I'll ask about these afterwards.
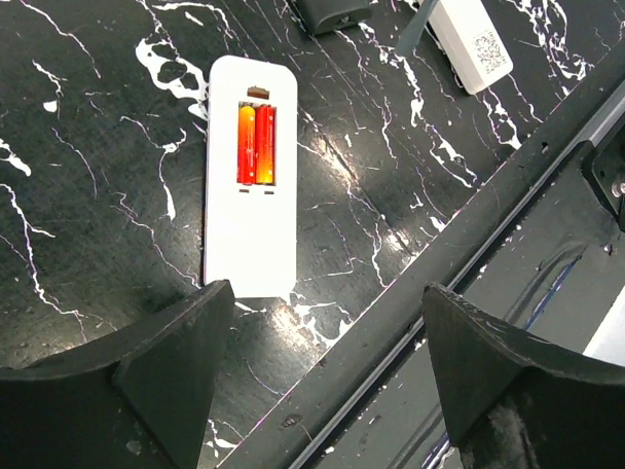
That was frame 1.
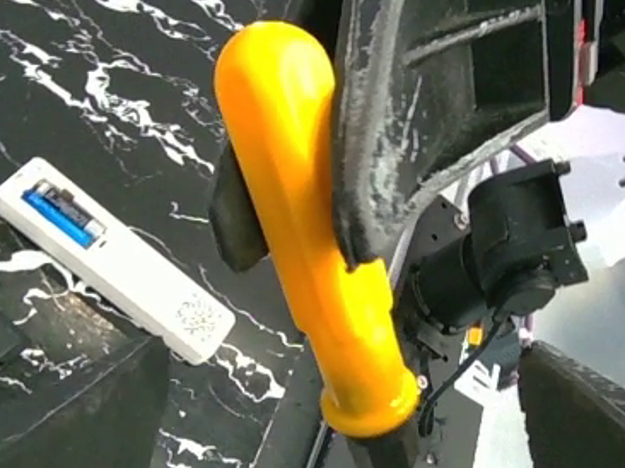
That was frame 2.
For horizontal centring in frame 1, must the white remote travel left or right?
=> left
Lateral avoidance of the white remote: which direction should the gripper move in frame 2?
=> right
